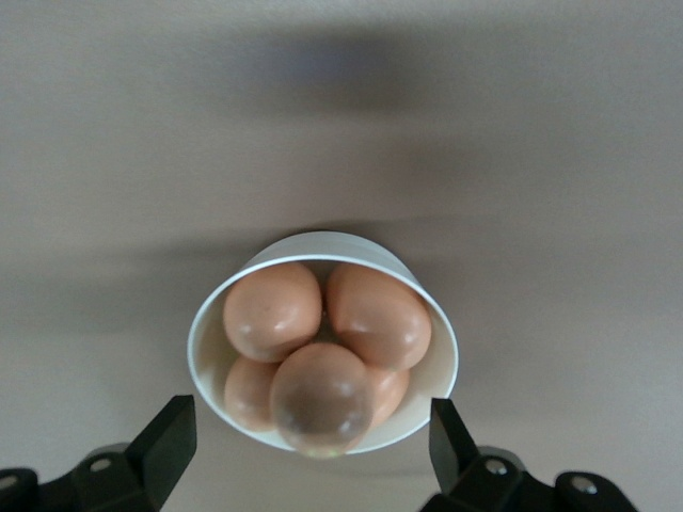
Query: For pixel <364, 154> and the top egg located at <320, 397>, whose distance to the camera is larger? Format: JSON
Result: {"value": "pixel <364, 154>"}
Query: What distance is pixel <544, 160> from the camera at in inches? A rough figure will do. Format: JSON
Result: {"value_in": 7}
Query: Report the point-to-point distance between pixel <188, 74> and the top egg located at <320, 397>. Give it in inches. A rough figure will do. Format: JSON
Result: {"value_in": 6}
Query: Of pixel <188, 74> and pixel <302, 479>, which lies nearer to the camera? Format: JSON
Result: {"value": "pixel <188, 74>"}
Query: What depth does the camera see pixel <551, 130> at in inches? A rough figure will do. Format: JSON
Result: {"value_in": 7}
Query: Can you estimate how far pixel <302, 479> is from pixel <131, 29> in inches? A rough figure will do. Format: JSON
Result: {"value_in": 12}
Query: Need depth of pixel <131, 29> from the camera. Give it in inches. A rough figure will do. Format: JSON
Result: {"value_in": 6}
